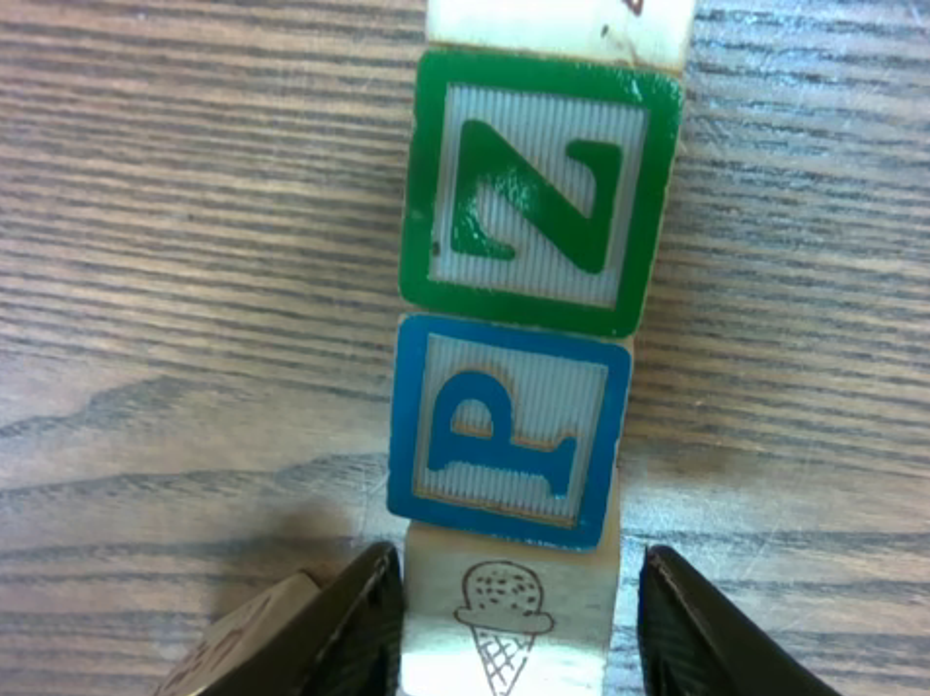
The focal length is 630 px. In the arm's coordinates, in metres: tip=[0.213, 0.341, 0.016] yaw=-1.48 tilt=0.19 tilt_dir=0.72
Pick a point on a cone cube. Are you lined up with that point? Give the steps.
Cone cube: at (507, 609)
Spot straight below the gripper: (515, 580)
Gap right in the image ~ 0.000 m
Gap up in the image ~ -0.002 m
Image right, in the arm's axes = (cos(yaw), sin(yaw)) = (cos(-1.48), sin(-1.48)) = (0.091, -0.996)
Image up, in the arm's axes = (-sin(yaw), cos(yaw)) = (0.996, 0.091)
Move = gap right * image right + gap up * image up = 0.000 * (0.091, -0.996) + (-0.002) * (0.996, 0.091) = (-0.002, 0.000) m
Target = tip + move = (0.213, 0.341) + (-0.002, 0.000) = (0.211, 0.341) m
Distance to move = sqrt((-0.002)**2 + 0.000**2) = 0.002 m
Lined up (within 0.02 m)? 0.002 < 0.02, so yes
